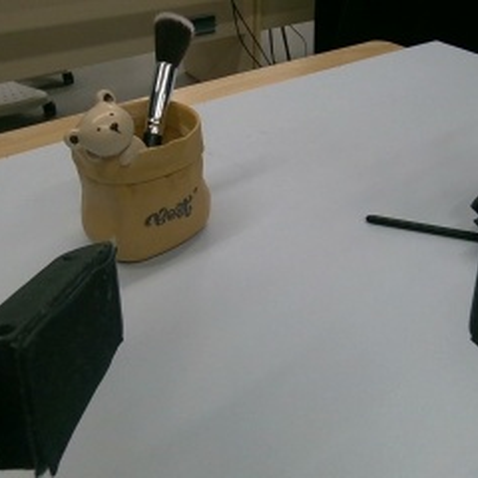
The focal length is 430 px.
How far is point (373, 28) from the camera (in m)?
1.418
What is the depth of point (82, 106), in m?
1.891
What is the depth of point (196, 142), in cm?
25.9
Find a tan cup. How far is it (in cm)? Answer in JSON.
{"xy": [146, 196], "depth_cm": 25.1}
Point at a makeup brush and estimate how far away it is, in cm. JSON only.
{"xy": [172, 24], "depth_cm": 27.0}
